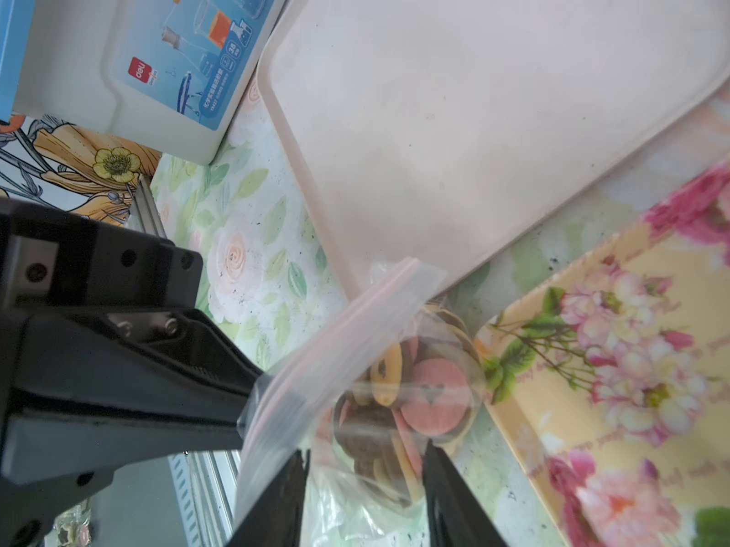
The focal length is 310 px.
**Depth to the spot at pixel (184, 443), please.**
about 9.4 cm

**Where along the depth axis is the spot at pixel (289, 33), counting from the camera?**
about 32.5 cm

**Depth of the spot at pixel (127, 174) from the viewer?**
about 50.2 cm

**Quick one: depth of the spot at pixel (187, 512)?**
about 31.4 cm

**How far from the camera would you say the spot at pixel (719, 482) is?**
about 11.2 cm

**dist the spot at pixel (289, 33) to the spot at pixel (505, 421)?**
about 37.7 cm

**Report the depth value at the spot at pixel (505, 421).**
about 14.8 cm

